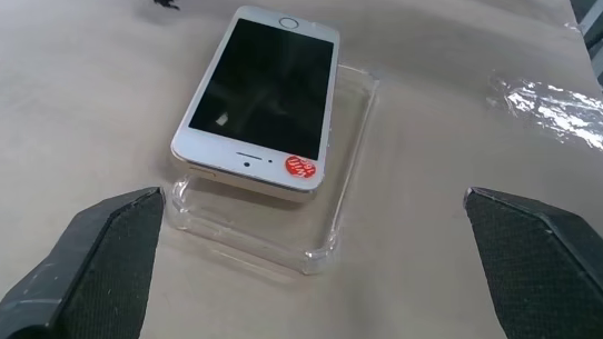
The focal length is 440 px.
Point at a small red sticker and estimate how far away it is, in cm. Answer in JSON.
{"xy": [299, 167], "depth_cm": 15.8}
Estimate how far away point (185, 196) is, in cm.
15.7
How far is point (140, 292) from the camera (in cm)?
8.5
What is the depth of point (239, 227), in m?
0.153
